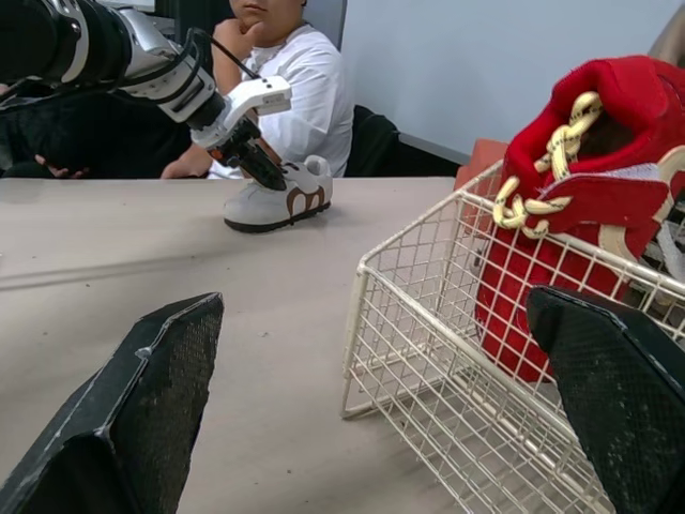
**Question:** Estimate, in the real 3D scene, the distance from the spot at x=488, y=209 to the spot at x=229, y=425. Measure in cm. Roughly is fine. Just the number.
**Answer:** 19

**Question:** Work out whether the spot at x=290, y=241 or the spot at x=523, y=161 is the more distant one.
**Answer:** spot at x=290, y=241

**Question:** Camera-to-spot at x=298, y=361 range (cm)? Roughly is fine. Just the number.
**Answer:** 30

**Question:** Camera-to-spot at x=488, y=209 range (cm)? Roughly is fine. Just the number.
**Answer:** 22

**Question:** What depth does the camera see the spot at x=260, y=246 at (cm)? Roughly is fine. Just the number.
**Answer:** 45

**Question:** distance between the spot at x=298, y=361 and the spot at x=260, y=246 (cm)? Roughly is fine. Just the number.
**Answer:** 18

